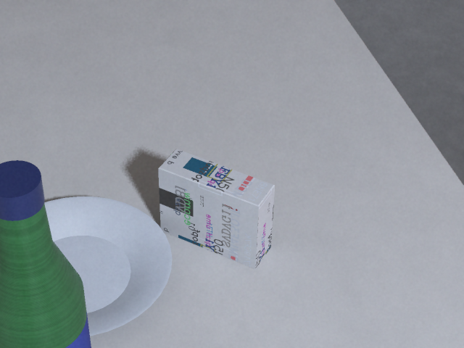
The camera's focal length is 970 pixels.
Measured from the camera, the box at 216,207 is 765 mm away.
The estimated depth of the point at 197,242 from the camera is 803 mm.
The point at 264,40 appears at a camera distance of 1033 mm.
Between the point at 93,284 and the point at 169,135, the one closer to the camera is the point at 93,284.
